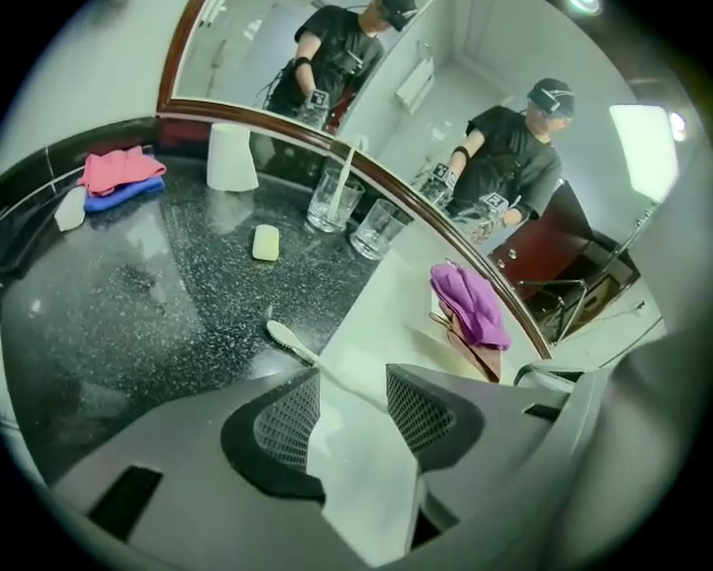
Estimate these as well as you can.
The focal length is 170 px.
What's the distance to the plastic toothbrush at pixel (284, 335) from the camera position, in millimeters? 150 millimeters.
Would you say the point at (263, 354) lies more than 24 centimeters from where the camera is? No.
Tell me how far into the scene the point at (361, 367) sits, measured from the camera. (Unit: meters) 0.178 meters.
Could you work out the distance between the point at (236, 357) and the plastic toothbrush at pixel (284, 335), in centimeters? 4.8 centimeters.
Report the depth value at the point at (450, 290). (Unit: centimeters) 24.7 centimeters.
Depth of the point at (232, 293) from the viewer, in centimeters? 15.2 centimeters.
